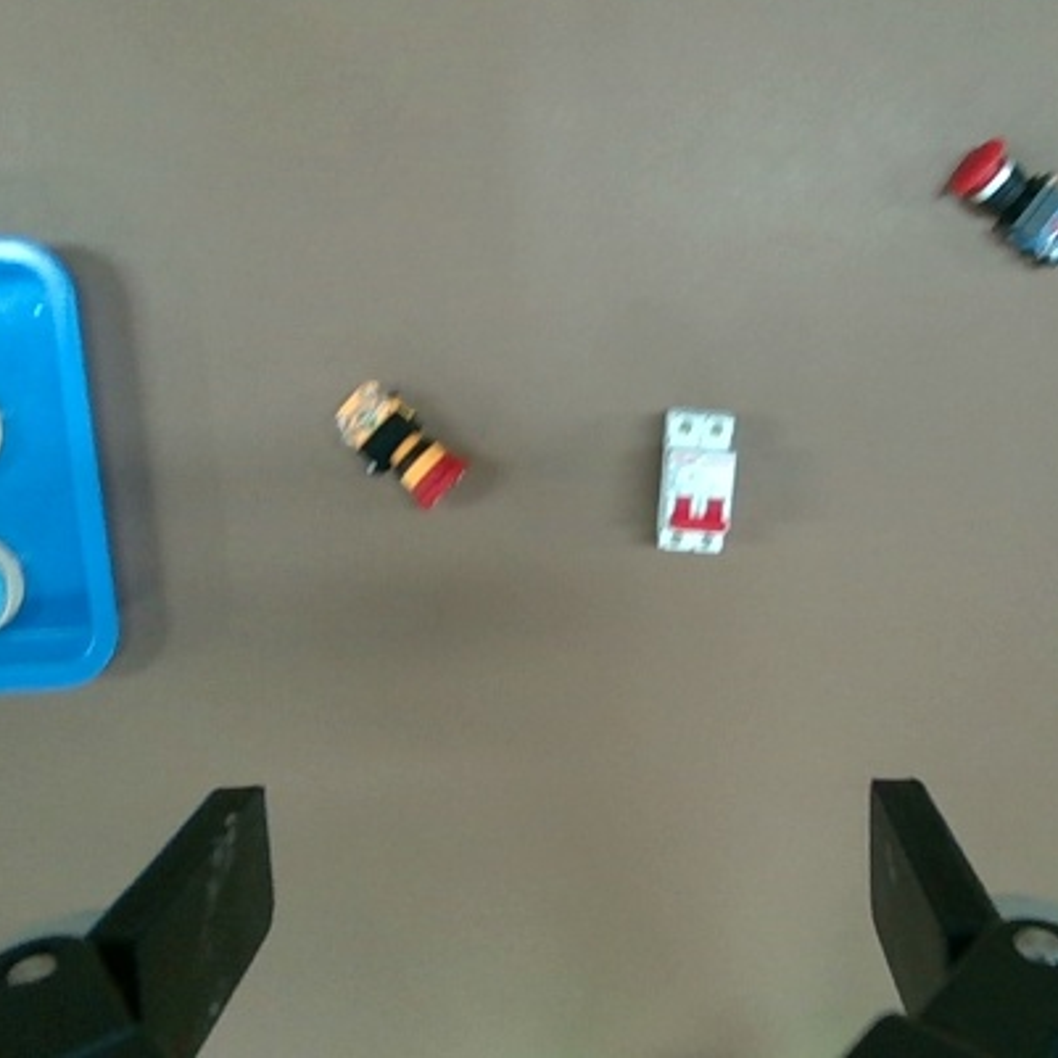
Within the frame, could more equal-width items be lined up side by side to the left of the white breaker than to its right?
=> Yes.
Suppose the image is mirrored across its horizontal midline. Is the white breaker then right or left of centre?
=> Right.
